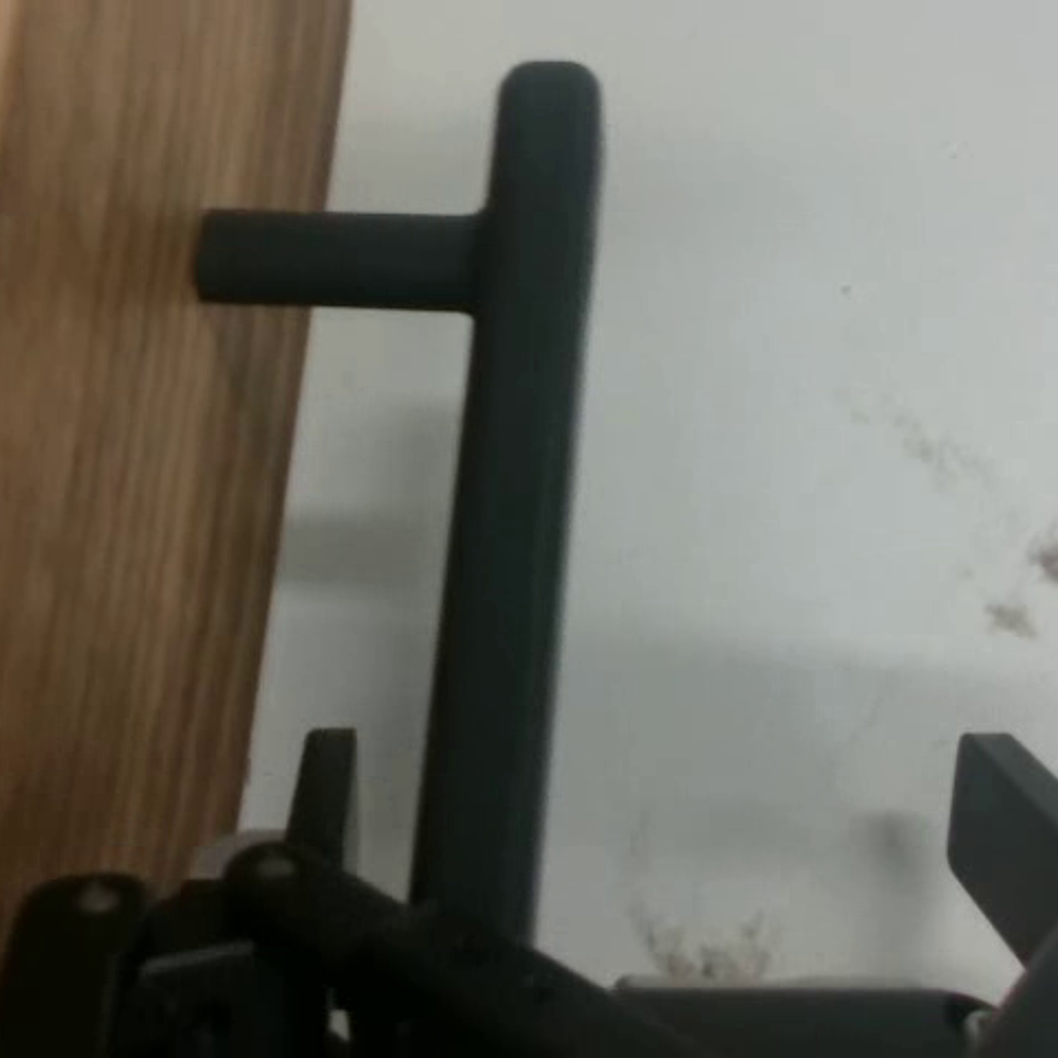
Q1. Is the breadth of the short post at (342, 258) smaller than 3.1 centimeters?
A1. yes

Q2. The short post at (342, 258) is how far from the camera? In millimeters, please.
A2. 178 millimeters

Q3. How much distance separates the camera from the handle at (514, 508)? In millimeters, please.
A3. 154 millimeters

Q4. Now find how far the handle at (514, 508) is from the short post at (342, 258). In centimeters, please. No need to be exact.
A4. 5 centimeters

